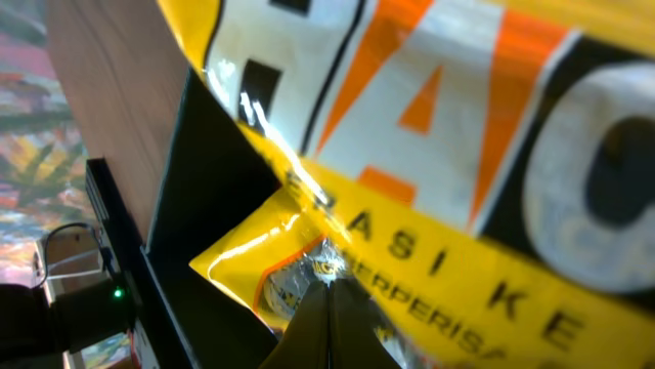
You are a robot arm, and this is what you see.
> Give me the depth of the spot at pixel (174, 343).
roughly 34.4cm
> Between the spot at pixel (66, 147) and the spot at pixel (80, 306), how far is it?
roughly 102.8cm
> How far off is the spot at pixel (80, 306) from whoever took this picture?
roughly 34.5cm
